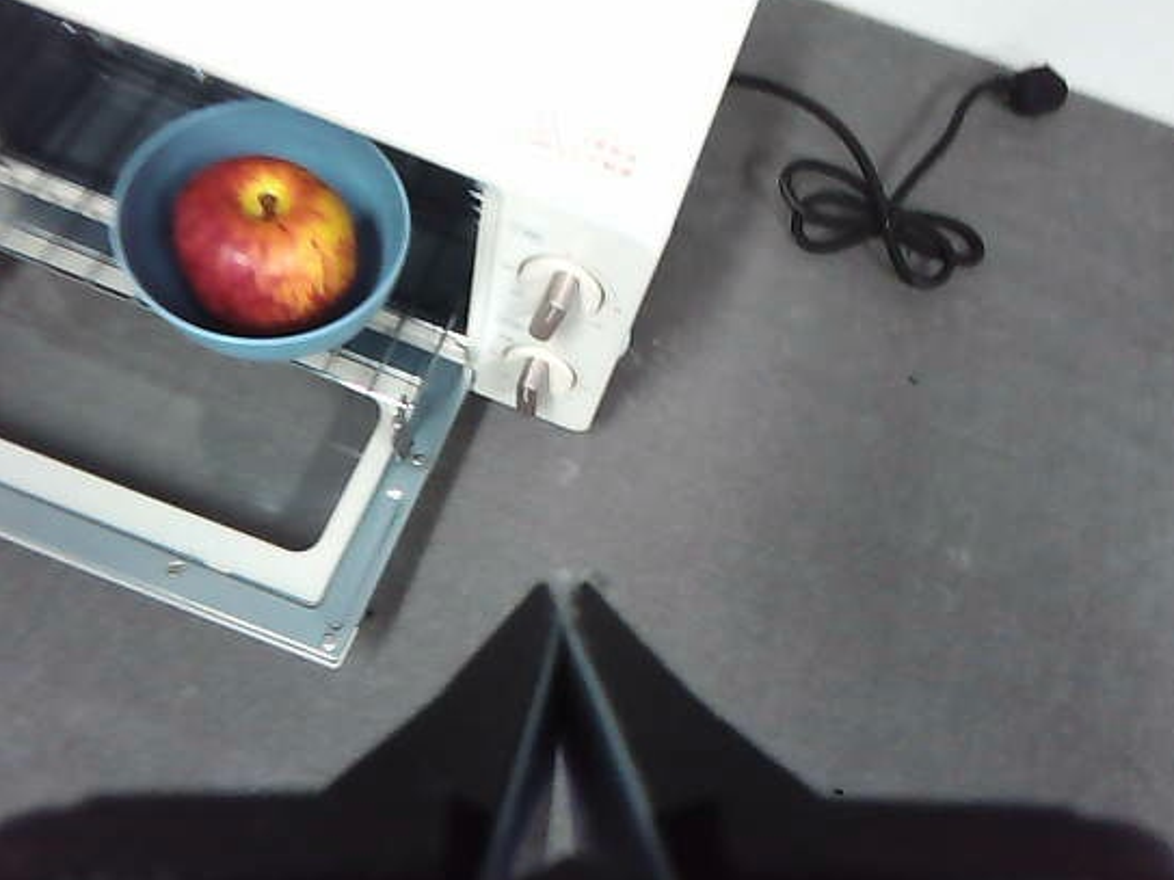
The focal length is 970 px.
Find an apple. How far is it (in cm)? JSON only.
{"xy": [262, 232], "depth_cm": 39.4}
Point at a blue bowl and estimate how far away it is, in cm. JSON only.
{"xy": [199, 139], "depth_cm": 42.6}
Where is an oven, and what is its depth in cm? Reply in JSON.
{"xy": [532, 65], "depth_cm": 37.6}
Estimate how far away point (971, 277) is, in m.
0.638
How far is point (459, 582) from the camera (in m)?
0.499
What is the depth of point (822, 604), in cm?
52.6
